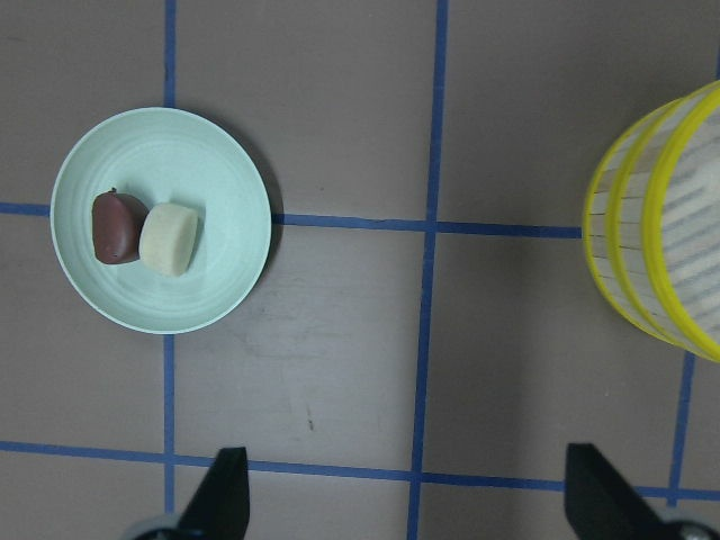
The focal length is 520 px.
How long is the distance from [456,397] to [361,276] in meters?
0.144

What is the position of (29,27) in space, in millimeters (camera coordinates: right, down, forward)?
(-307, -221, 474)

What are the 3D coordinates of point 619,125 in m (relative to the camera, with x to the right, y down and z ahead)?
(0.222, -0.125, 0.453)

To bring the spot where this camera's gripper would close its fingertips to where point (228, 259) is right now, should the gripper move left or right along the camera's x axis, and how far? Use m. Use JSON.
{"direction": "left", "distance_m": 0.137}

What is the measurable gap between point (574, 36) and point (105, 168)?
1.422 ft

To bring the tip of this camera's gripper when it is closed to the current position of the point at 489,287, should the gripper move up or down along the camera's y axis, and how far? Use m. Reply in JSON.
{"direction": "up", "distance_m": 0.042}

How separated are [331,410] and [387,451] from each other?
0.220ft

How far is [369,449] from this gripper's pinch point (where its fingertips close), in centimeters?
35.6

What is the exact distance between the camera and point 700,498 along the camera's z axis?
19.06 inches

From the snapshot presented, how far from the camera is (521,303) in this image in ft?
1.558

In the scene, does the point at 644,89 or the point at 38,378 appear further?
the point at 38,378

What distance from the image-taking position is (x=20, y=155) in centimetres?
48.6

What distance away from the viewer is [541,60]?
45.2 cm

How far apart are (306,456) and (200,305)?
0.579 feet

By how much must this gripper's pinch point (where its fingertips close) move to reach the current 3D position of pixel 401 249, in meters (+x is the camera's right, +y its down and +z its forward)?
(0.021, -0.077, 0.315)

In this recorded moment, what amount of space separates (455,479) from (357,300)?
19.5 cm

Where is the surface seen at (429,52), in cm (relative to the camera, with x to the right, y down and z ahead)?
(5.6, -19.0, 45.6)

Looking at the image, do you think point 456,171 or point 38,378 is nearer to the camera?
point 456,171

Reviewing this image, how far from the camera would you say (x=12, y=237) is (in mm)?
495

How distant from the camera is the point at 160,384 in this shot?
50.2 cm

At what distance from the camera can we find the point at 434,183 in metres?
0.468

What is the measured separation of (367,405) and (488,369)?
0.390 feet

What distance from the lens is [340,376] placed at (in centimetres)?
49.2

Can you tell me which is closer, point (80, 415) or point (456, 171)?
point (456, 171)

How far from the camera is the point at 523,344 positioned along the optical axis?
1.570 ft
